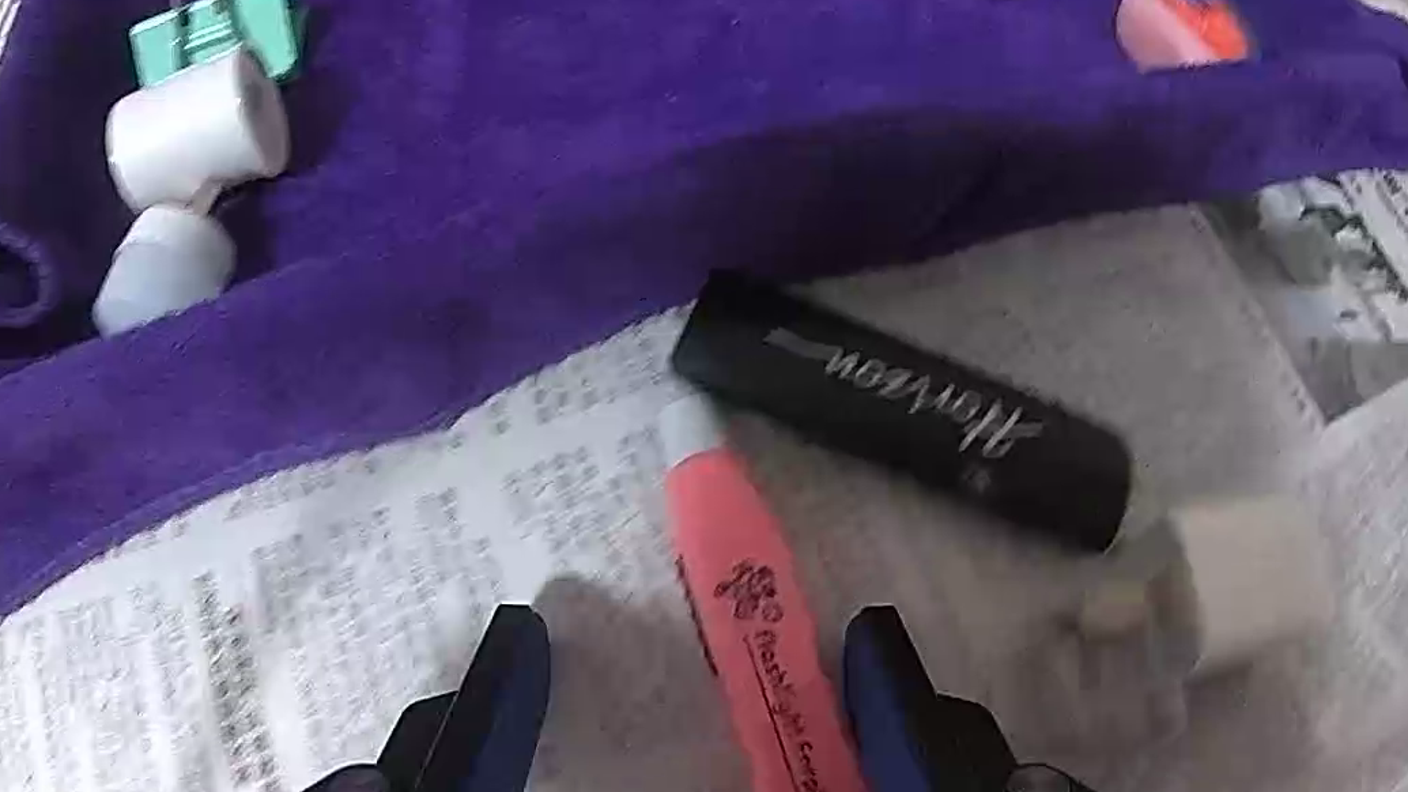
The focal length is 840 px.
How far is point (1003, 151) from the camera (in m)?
0.13
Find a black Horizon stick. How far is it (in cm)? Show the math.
Pixel: (908, 425)
Endpoints: (884, 470), (933, 351)
Span in the image = sqrt((933 - 884)**2 + (470 - 351)**2) = 129 px
Actual span ~ 2.1 cm
Distance = focal length * actual span / span in the image = 840 * 2.1 / 129 = 13.7 cm
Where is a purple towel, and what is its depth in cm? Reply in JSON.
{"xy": [506, 44], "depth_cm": 17.0}
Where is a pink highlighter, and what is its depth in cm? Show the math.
Pixel: (765, 670)
Endpoints: (722, 693), (823, 660)
Span in the image = sqrt((823 - 722)**2 + (693 - 660)**2) = 106 px
Actual span ~ 1.5 cm
Distance = focal length * actual span / span in the image = 840 * 1.5 / 106 = 11.9 cm
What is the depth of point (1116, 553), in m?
0.13
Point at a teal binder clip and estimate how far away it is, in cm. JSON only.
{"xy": [221, 30], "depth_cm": 15.6}
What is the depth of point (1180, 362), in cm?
14.7
